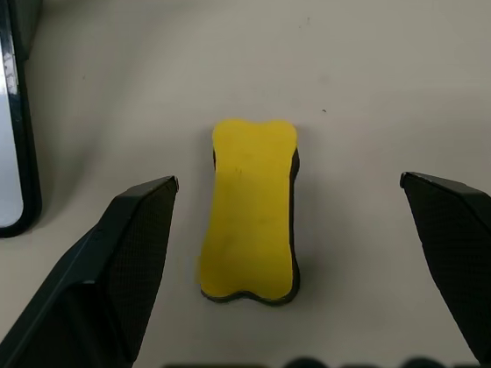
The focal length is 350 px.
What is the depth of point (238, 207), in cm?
13.1
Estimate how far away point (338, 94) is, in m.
0.174
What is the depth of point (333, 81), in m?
0.178
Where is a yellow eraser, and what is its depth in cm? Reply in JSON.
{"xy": [248, 258], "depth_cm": 12.2}
